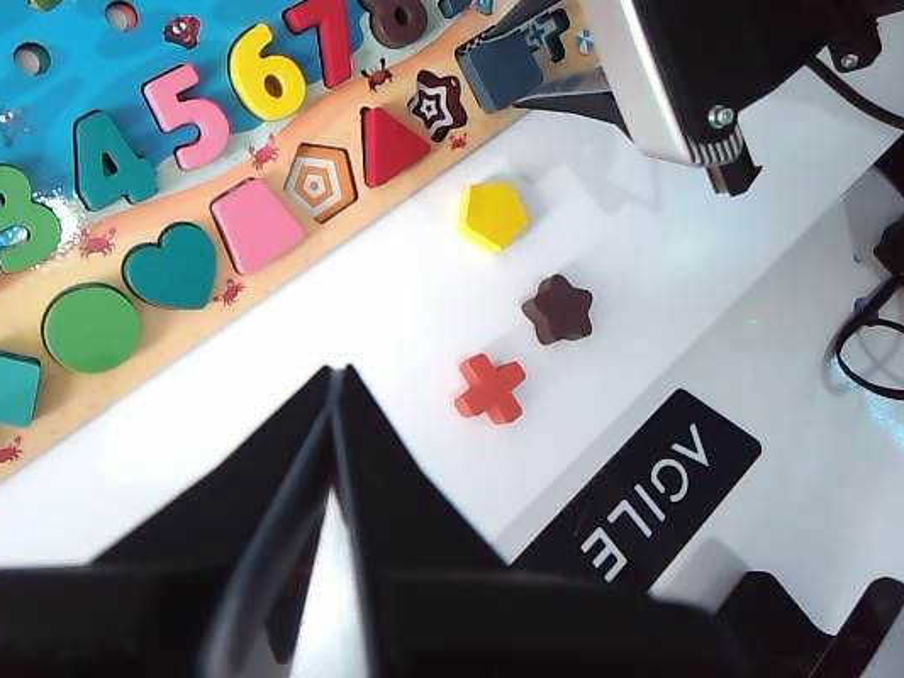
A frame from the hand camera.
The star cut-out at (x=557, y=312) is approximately 3.3 centimeters in width.
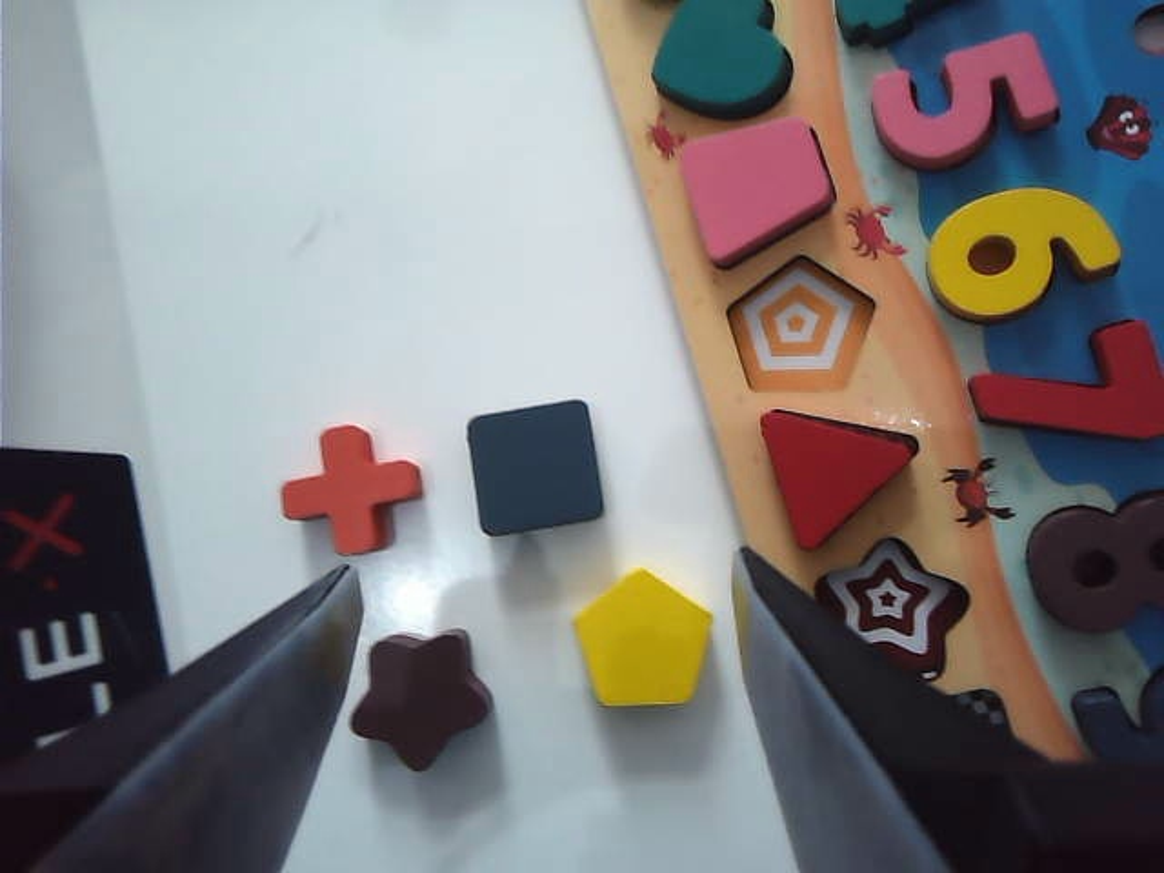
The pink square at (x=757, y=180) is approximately 3.4 centimeters in width.
